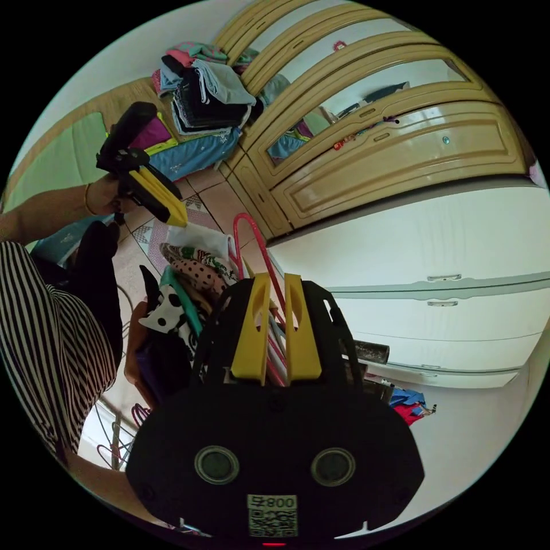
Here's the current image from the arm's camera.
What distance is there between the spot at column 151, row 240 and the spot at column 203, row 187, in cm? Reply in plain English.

The straight-line distance between the spot at column 151, row 240 and the spot at column 203, row 187 is 81.6 centimetres.

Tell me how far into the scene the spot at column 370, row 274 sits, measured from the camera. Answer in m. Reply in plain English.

Measured from the camera, the spot at column 370, row 274 is 1.267 metres away.

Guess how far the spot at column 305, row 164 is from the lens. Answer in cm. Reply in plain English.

Along the camera's viewing axis, the spot at column 305, row 164 is 107.4 centimetres out.

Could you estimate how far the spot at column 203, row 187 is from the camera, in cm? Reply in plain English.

The camera is separated from the spot at column 203, row 187 by 152.5 centimetres.

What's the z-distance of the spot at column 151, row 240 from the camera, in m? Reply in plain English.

The distance from the camera to the spot at column 151, row 240 is 1.200 metres.

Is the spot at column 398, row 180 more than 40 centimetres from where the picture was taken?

yes

